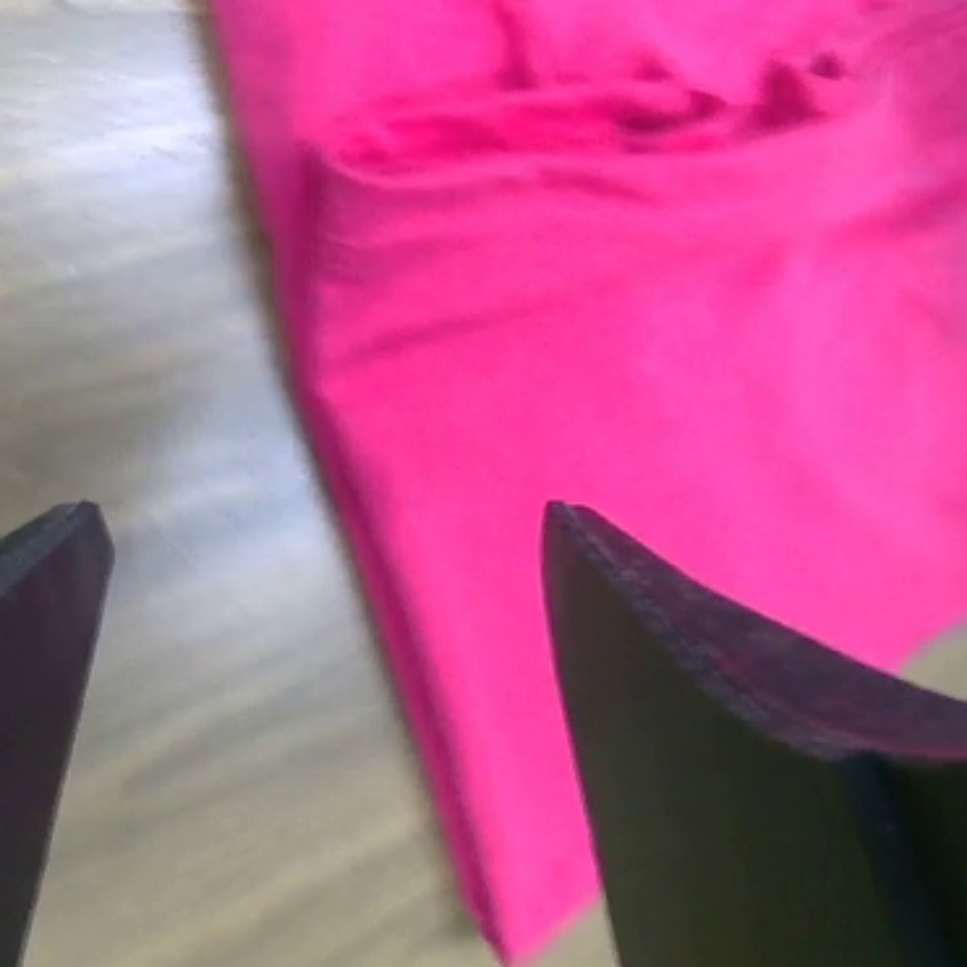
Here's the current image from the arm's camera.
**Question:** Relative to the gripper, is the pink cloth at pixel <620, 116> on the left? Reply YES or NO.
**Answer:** NO

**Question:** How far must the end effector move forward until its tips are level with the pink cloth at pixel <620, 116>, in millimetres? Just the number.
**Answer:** 118

